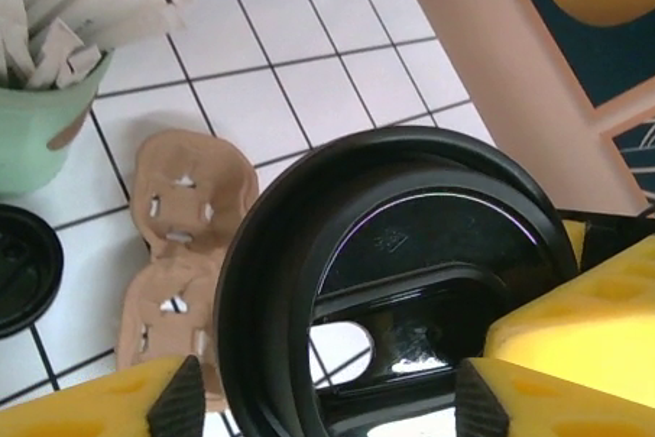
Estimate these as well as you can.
Hey, if I nudge the gripper 700 mm forward, are the fingertips going to end up past the brown pulp cup carrier?
=> Yes
From the camera's view, is my hand to the right of the brown pulp cup carrier?
=> Yes
